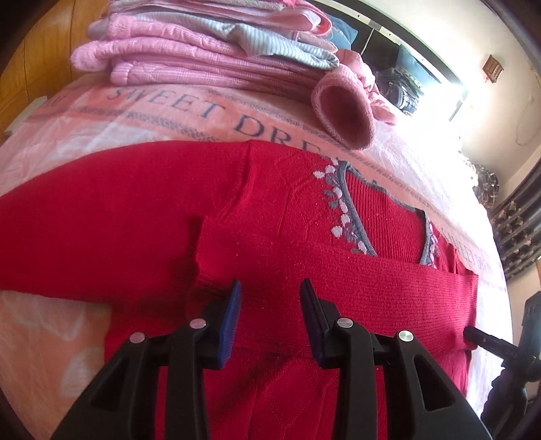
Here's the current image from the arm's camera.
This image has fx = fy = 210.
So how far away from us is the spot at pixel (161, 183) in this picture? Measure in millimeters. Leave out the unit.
144
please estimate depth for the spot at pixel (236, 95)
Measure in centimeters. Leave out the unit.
25.9
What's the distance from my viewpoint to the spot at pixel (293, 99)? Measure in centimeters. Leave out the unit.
31.0
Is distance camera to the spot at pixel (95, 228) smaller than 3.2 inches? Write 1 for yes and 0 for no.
0
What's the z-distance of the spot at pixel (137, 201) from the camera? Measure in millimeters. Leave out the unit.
130
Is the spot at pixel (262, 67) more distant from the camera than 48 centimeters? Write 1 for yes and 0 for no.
0
